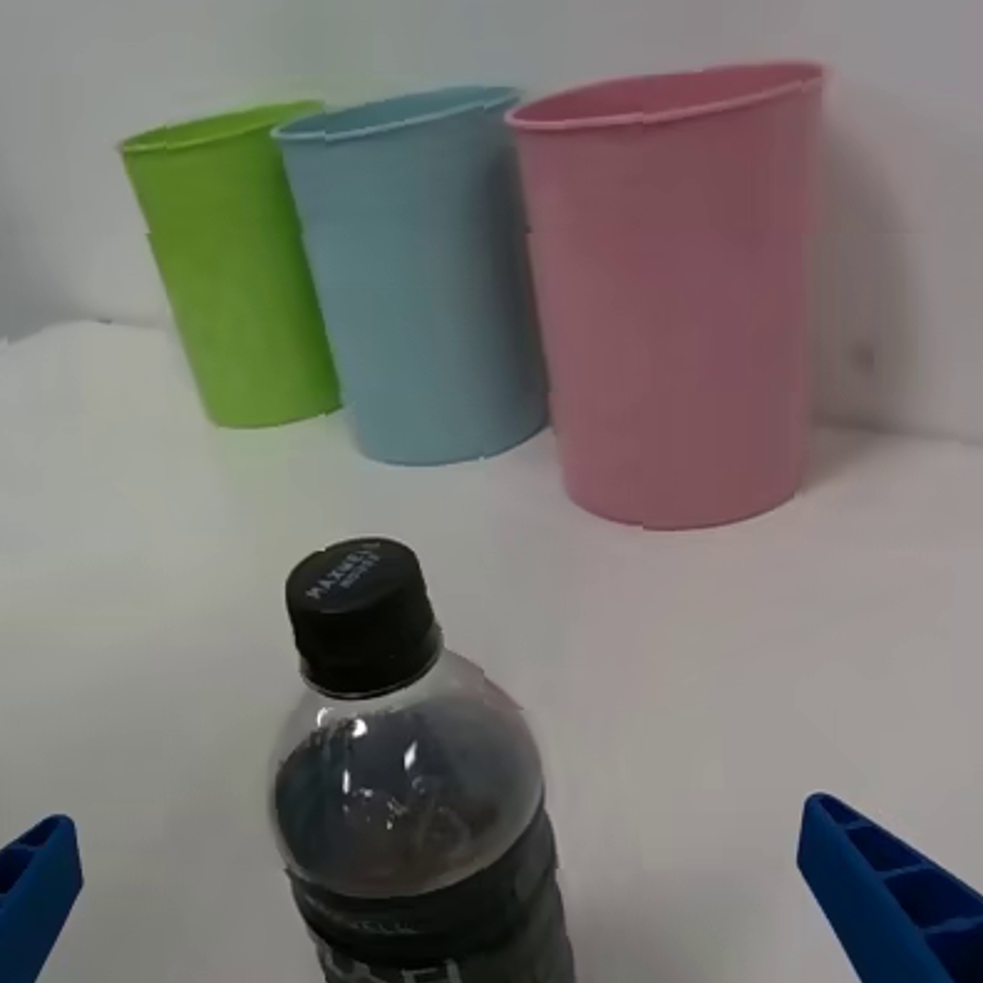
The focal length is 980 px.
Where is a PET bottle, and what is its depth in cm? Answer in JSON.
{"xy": [428, 877], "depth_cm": 21.5}
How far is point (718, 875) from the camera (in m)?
0.348
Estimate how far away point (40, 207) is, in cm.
110.7
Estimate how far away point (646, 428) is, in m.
0.531
